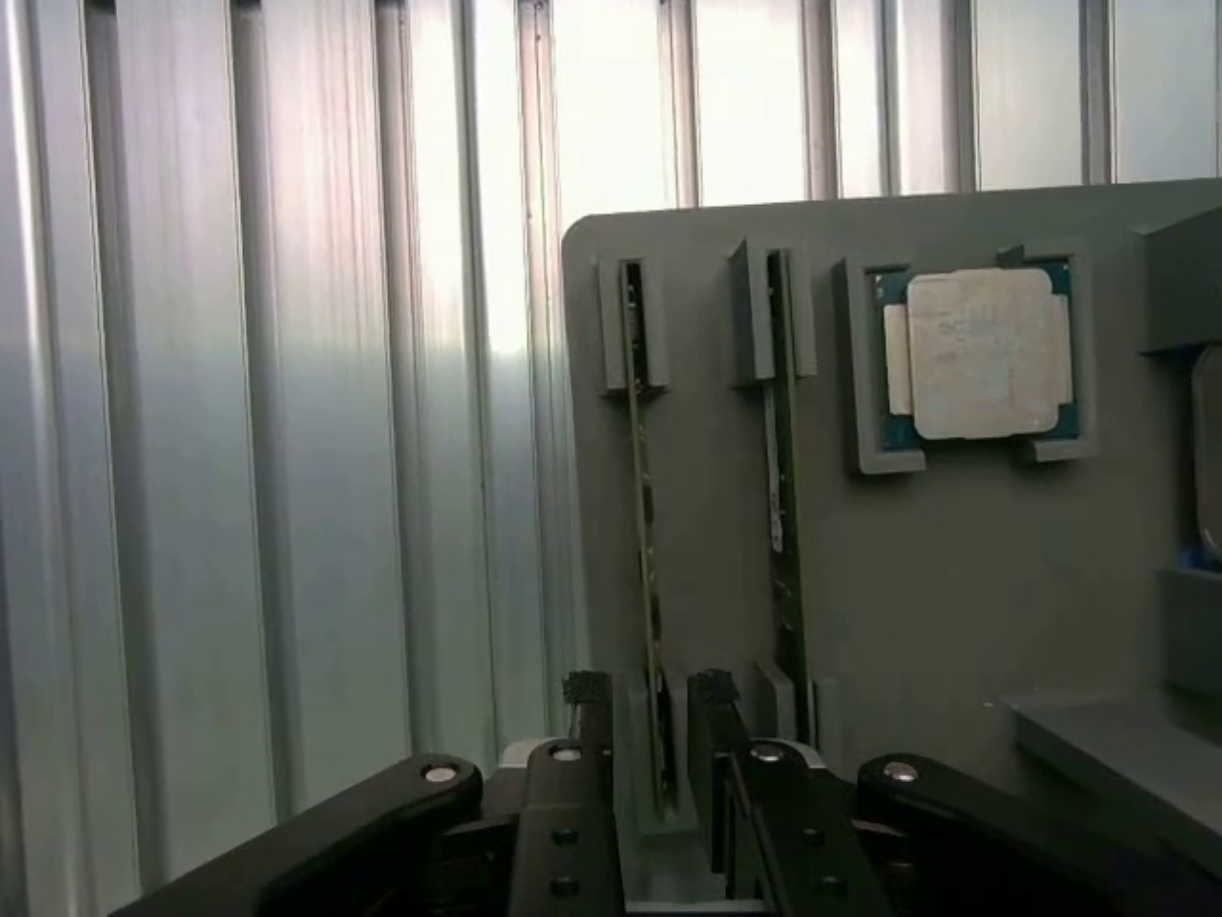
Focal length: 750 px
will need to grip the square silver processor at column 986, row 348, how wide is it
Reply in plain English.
To grasp the square silver processor at column 986, row 348, the gripper must open about 48 millimetres.

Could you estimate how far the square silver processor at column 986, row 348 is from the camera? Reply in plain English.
Looking through the camera, the square silver processor at column 986, row 348 is about 193 millimetres away.

